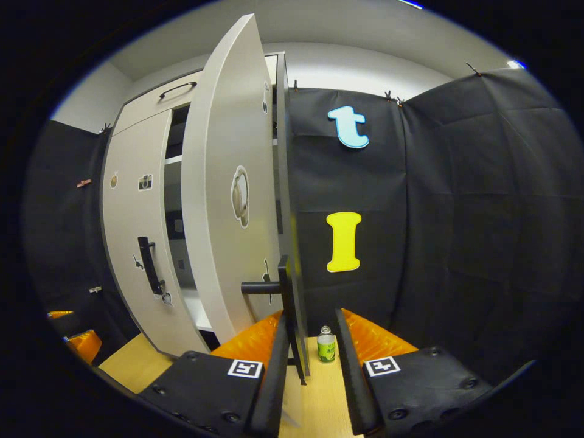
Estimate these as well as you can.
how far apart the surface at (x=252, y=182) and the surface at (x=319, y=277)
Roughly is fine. 796 mm
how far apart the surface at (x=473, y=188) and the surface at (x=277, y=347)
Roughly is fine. 907 mm
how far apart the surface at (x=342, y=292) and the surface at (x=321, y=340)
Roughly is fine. 443 mm
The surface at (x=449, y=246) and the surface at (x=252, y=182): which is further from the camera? the surface at (x=449, y=246)
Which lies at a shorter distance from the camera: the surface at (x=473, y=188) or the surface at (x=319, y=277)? the surface at (x=473, y=188)
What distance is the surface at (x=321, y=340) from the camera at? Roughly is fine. 494 mm
